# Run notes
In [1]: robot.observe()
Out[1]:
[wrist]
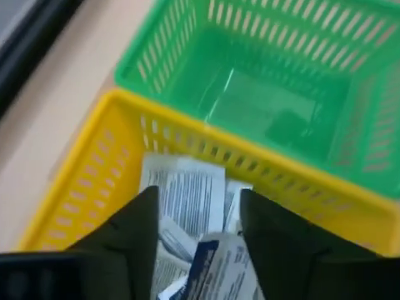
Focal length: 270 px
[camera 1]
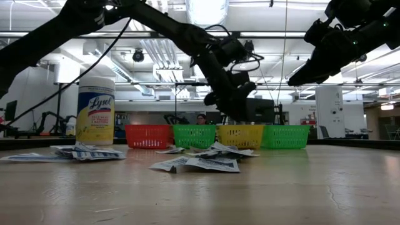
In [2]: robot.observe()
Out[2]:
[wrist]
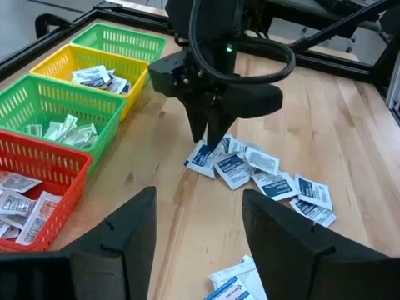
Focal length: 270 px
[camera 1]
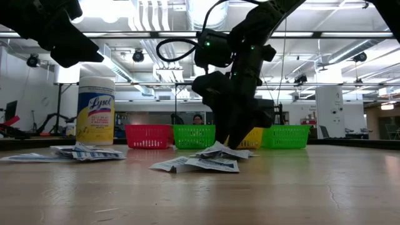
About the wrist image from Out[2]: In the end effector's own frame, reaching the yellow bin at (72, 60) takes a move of 196 mm to the left, 47 mm up and 397 mm forward.
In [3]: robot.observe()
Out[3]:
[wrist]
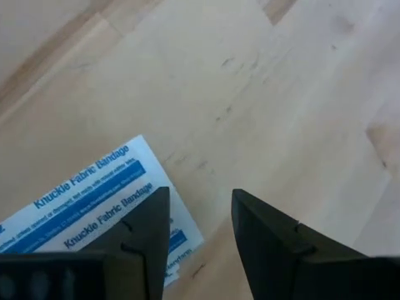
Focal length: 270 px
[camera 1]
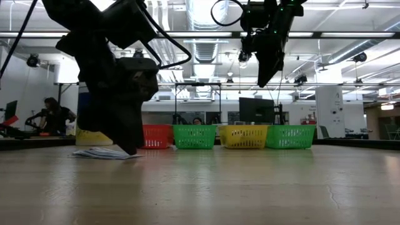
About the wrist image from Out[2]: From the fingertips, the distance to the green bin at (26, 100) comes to 361 mm.
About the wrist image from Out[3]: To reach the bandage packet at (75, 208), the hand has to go left.
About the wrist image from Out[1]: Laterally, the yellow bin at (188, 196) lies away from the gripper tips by 4 mm to the left.
